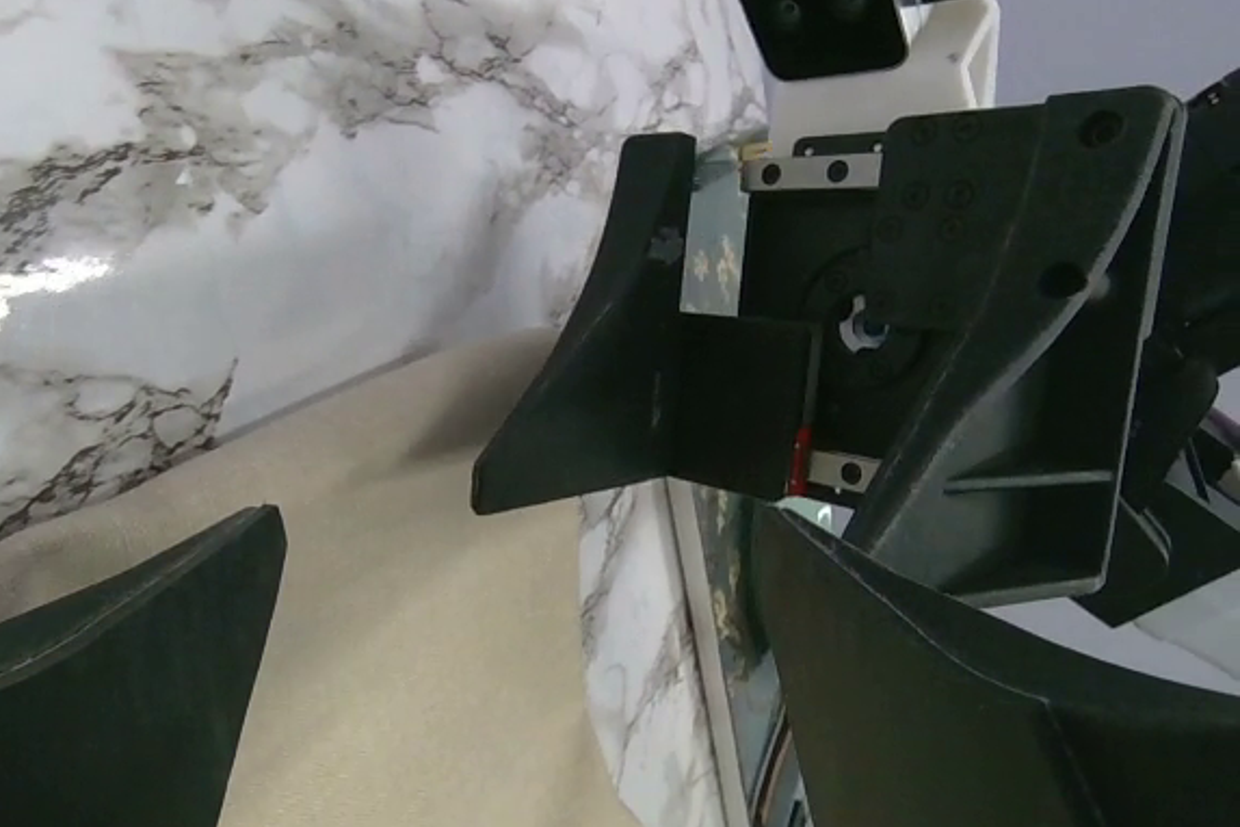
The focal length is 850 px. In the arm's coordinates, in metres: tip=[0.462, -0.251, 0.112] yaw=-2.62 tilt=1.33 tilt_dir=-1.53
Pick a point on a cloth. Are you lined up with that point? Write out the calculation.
Cloth: pixel (420, 784)
Where the gripper would land if lowered straight down: (186, 536)
Gap right in the image ≈ 0.093 m
Gap up in the image ≈ -0.073 m
Image right, in the arm's axes = (cos(yaw), sin(yaw)) = (cos(-2.62), sin(-2.62)) = (-0.867, -0.498)
Image up, in the arm's axes = (-sin(yaw), cos(yaw)) = (0.498, -0.867)
Move = gap right * image right + gap up * image up = 0.093 * (-0.867, -0.498) + (-0.073) * (0.498, -0.867) = (-0.117, 0.017) m
Target = tip + move = (0.462, -0.251) + (-0.117, 0.017) = (0.345, -0.234) m
Distance to move = sqrt((-0.117)^2 + 0.017^2) = 0.118 m
Lined up (within 0.02 m)? 0.118 >= 0.02, so no
